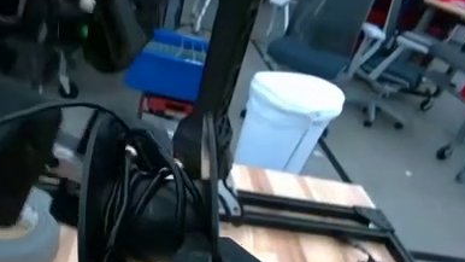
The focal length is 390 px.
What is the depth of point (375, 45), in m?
2.756
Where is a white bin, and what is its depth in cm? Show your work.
Position in the image: (295, 103)
Edges: (246, 113), (323, 130)
Size in the image = √((323 − 246)² + (130 − 113)²) = 79 px
Actual size ≈ 36.3 cm
Depth = focal length × actual size / size in the image = 390 × 36.3 / 79 = 179.2 cm
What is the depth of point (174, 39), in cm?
217.1
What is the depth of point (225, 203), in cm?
63.5
